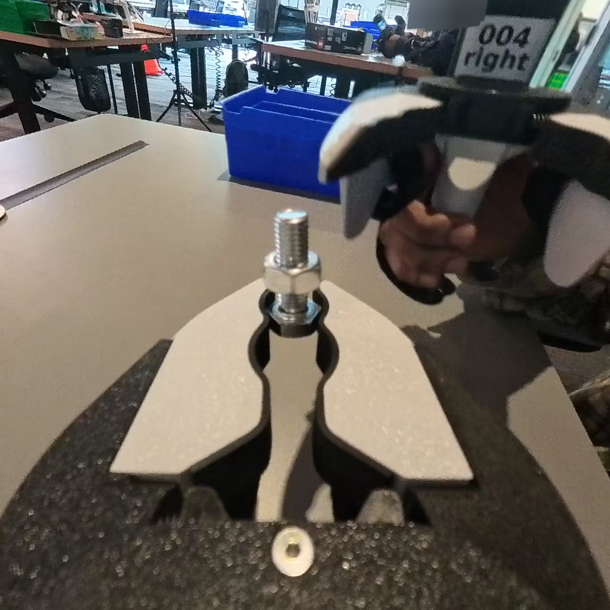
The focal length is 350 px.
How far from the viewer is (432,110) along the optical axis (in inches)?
5.90

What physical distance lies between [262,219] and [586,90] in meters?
4.259

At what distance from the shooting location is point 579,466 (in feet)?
0.771

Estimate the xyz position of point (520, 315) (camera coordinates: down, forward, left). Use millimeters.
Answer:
(11, 366, -221)

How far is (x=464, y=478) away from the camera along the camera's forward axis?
0.064 meters

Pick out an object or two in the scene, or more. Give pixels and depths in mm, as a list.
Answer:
- hex nut (291, 278): 101 mm
- grey table (60, 277): 312 mm
- blue bin (277, 137): 499 mm
- steel bolt (290, 237): 98 mm

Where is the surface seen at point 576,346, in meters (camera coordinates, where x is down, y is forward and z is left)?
(0.045, 0.387, -0.294)

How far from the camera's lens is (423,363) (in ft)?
0.292

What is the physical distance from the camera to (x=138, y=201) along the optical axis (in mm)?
448

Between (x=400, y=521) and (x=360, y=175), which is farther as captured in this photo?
(x=360, y=175)

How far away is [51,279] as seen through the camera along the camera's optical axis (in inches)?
12.14

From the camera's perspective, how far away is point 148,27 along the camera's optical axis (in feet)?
8.790

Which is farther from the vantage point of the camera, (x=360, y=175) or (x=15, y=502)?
(x=360, y=175)

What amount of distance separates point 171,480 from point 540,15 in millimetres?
244

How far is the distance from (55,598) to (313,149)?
1.723 feet

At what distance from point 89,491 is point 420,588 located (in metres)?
0.054

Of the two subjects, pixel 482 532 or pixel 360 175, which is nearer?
pixel 482 532

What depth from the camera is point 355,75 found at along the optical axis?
1626 millimetres
